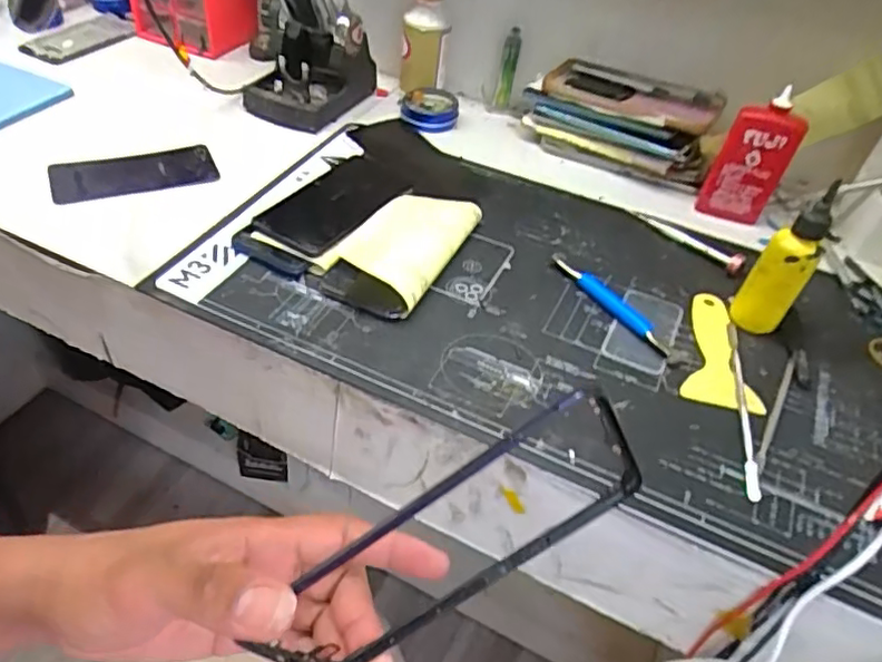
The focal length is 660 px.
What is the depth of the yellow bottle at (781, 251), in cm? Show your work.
Edge pixels: (840, 181), (742, 330)
Actual span across the view ≈ 13.1 cm
Apparent span = √((840 - 742)² + (330 - 181)²) = 178 px
Depth = focal length × actual span / apparent span = 660 × 13.1 / 178 = 48.6 cm
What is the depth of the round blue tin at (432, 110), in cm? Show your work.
Edge pixels: (400, 110), (459, 110)
Actual span across the view ≈ 6.6 cm
Apparent span = 459 - 400 = 59 px
Depth = focal length × actual span / apparent span = 660 × 6.6 / 59 = 73.8 cm
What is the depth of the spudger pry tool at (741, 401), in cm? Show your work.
Edge pixels: (734, 324), (754, 502)
Actual span across the view ≈ 12.6 cm
Apparent span = √((754 - 734)² + (502 - 324)²) = 179 px
Depth = focal length × actual span / apparent span = 660 × 12.6 / 179 = 46.5 cm
